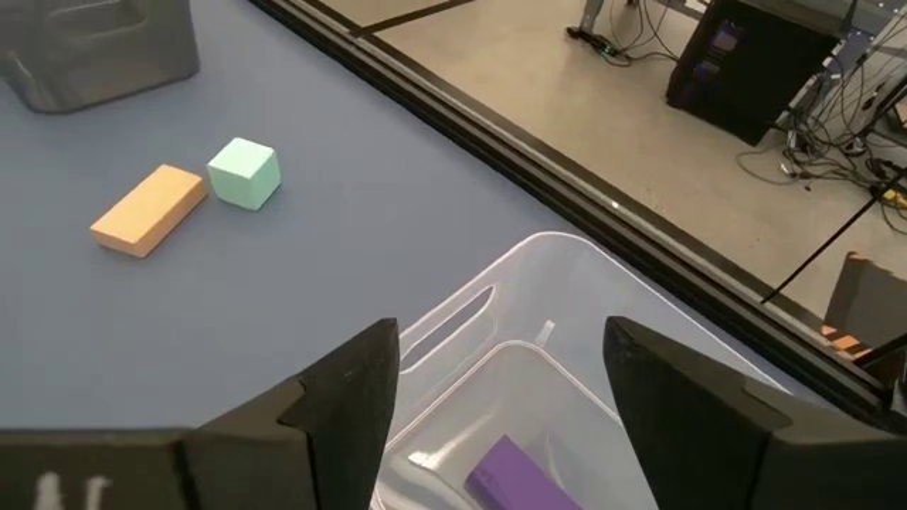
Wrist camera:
Query: Which is closer to the gripper's fingertips, the salmon-orange bar near x=139, y=220 or the purple block near x=508, y=483?
Result: the purple block
Query: Relative to the purple block near x=508, y=483, is the light teal cube near x=244, y=170 up or down in the image?
Result: up
Query: Seen in this image, does the light teal cube near x=244, y=170 lie right or left of the gripper?
Result: left
Query: Would the fingertips move past the light teal cube near x=244, y=170 with the gripper advancing 40 cm? Yes or no?
Result: yes
